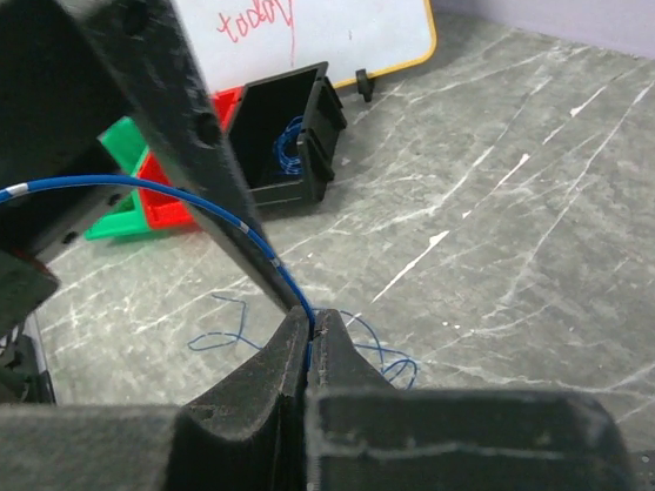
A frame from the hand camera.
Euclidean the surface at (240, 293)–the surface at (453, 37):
43 centimeters
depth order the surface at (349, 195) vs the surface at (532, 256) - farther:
the surface at (349, 195)
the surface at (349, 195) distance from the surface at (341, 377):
49 centimeters
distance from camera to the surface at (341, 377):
9 centimeters
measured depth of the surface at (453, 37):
67 centimeters
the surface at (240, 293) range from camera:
56 centimeters
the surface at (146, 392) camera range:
53 centimeters
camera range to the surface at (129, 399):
53 centimeters
